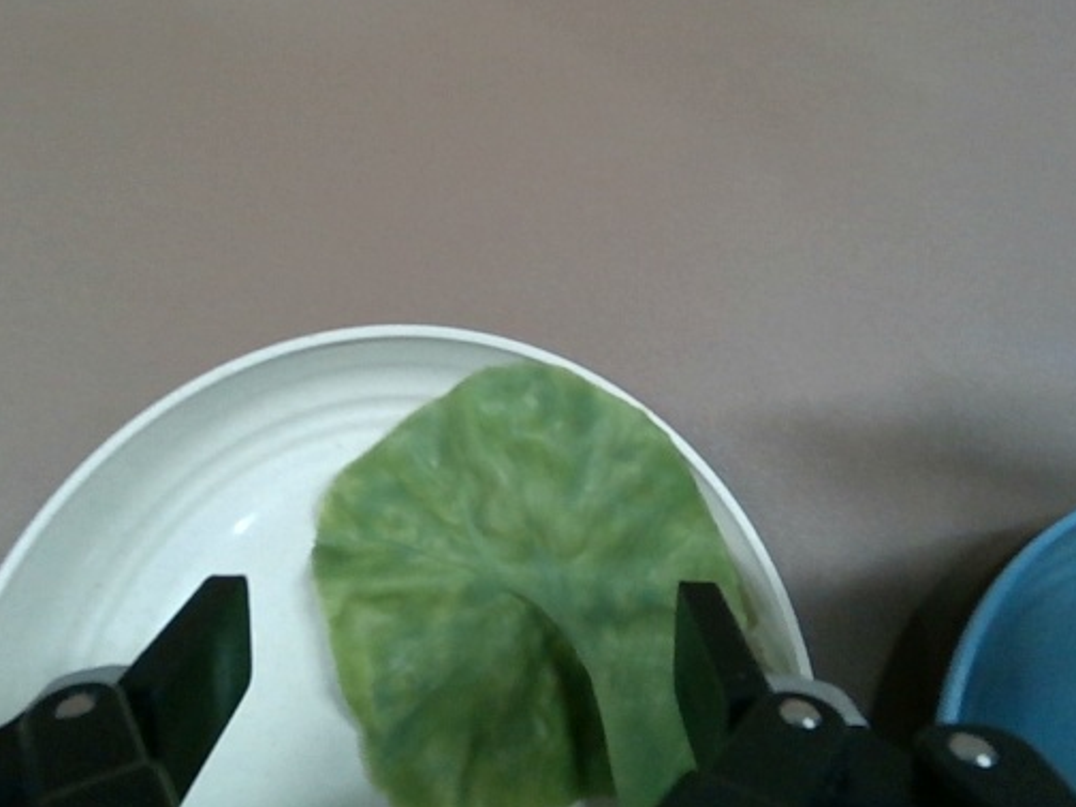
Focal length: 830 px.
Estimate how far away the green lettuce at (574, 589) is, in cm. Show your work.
Physical size ≈ 10.1 cm
Opposite edges: (339, 666), (722, 541)
Size in the image = sqrt((722 - 339)^2 + (666 - 541)^2) = 403 px
Depth = focal length * physical size / size in the image = 830 * 10.1 / 403 = 20.8 cm
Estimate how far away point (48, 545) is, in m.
0.189
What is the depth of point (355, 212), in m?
0.258
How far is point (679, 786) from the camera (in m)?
0.088
